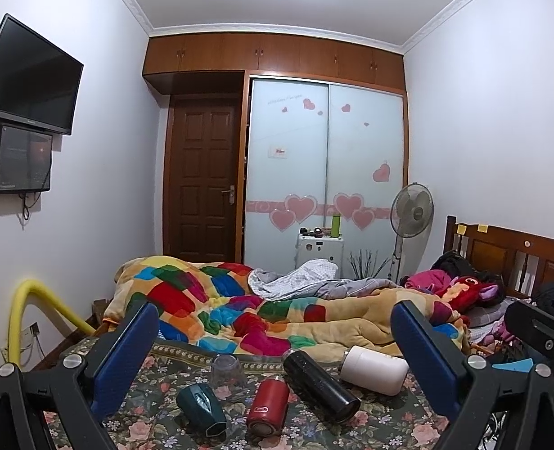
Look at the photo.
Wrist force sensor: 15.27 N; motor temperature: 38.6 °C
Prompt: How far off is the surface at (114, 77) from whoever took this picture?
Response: 1606 mm.

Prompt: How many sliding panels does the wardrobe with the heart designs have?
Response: Two panels.

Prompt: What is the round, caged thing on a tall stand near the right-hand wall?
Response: It is a standing electric fan.

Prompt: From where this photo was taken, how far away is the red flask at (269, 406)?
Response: 390 mm.

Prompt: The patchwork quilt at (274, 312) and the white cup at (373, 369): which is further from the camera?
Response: The patchwork quilt.

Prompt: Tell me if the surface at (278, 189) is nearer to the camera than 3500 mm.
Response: Yes.

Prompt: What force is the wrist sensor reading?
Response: The wrist force sensor reads 15.27 N.

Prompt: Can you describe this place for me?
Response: This is a bedroom with pale walls, a wooden door and a wardrobe with sliding doors. A bright, rumpled quilt and other bedding are spread across the bed, with several drink containers lying on a floral cover in front. Dark robot gripper parts show along the lower edges of the view.

